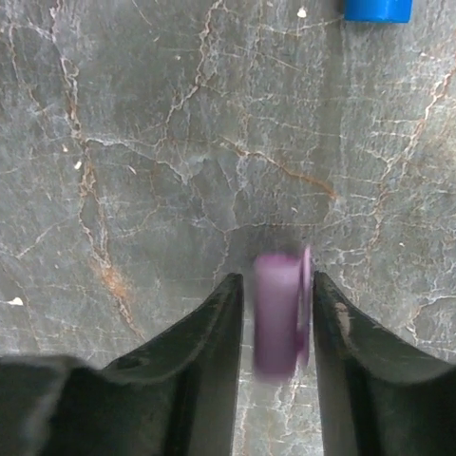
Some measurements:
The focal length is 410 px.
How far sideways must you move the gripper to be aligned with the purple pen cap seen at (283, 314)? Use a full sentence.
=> The lateral move that lines the hand up with the purple pen cap seen at (283, 314) is 0.2 cm to the right.
